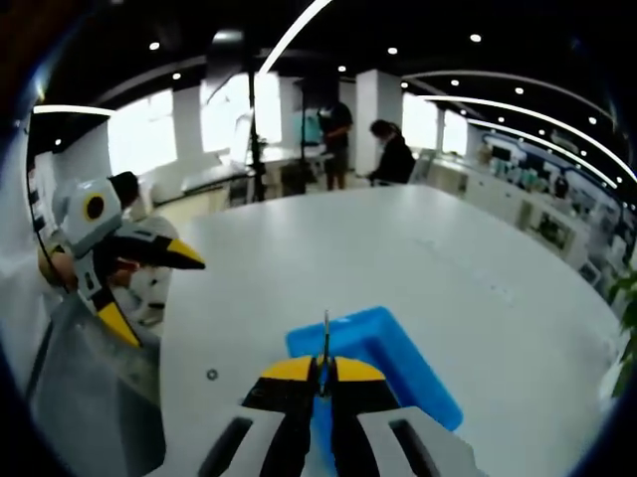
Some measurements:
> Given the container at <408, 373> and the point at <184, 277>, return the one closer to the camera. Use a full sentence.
In the comparison between the container at <408, 373> and the point at <184, 277>, the closer to the camera is the container at <408, 373>.
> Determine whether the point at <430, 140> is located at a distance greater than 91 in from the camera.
Yes.
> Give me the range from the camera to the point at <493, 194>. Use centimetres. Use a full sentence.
The camera sees the point at <493, 194> at a depth of 166.8 cm.
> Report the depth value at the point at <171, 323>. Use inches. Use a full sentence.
The point at <171, 323> is at a depth of 10.4 in.
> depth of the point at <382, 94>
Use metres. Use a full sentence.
The point at <382, 94> sits 2.712 m from the camera.
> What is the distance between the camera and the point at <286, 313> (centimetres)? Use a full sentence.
The distance between the lens and the point at <286, 313> is 30.2 cm.
